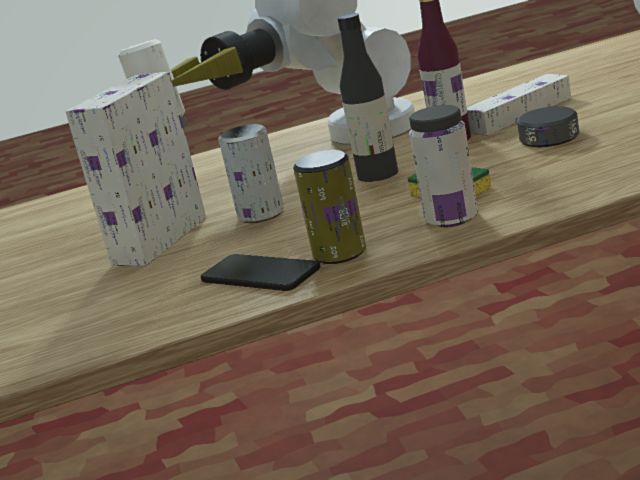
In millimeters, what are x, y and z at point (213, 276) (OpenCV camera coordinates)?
(-127, 44, 1252)

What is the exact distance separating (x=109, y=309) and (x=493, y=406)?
3.994 feet

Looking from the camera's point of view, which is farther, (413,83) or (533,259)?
(413,83)

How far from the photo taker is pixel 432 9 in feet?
4.938

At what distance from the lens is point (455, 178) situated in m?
1.241

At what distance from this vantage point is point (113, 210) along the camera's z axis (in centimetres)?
133.6

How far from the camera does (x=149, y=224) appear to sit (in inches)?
53.51

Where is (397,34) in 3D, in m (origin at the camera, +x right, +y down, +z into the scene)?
(0.121, -0.321, 1.633)

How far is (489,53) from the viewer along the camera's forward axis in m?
5.245

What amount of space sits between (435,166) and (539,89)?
458 mm

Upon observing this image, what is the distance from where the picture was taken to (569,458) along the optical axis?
6.653 ft

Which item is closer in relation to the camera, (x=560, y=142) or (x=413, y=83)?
(x=560, y=142)

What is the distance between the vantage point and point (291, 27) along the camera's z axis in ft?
5.139

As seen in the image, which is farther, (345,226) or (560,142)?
(560,142)

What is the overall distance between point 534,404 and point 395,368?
1.260 ft

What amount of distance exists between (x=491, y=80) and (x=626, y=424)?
75.8 cm

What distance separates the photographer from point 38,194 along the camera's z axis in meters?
4.507
